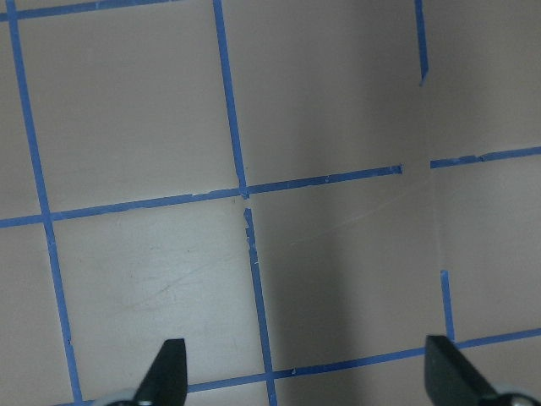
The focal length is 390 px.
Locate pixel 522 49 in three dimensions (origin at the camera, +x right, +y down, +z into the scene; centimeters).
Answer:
(31.3, -19.4, 48.8)

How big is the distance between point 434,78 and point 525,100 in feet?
0.397

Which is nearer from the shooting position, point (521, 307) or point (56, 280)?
point (56, 280)

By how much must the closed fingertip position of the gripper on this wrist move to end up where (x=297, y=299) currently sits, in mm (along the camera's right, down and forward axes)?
(18, 62, 333)

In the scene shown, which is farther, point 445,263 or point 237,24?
point 445,263

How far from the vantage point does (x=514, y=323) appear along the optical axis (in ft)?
1.681

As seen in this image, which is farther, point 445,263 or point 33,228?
point 445,263

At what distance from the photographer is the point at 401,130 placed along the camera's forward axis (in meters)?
0.486

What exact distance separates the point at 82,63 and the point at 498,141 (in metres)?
0.516

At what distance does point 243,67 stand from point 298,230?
0.684 feet

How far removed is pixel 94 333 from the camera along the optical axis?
0.481m

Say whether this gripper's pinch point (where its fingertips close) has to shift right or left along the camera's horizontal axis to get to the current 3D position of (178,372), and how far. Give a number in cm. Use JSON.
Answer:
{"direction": "left", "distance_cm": 4.5}

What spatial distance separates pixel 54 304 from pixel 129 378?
0.129m

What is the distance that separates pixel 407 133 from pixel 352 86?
90 mm

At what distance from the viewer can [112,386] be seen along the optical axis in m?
0.487

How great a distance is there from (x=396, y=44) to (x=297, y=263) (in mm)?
295

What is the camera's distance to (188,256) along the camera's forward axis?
1.580ft

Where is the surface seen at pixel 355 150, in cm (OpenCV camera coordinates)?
(10.2, -6.7, 48.4)

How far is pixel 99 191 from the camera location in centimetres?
47.0

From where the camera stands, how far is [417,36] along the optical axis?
1.572 feet

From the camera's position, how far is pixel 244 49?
0.468 meters

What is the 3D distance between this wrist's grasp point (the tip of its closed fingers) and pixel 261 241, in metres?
0.326

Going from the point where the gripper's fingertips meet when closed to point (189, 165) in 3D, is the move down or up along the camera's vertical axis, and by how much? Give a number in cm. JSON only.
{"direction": "up", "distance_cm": 10.5}

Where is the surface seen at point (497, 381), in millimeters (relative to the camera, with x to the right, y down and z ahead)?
(297, 234, 517)

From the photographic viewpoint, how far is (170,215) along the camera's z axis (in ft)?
1.563
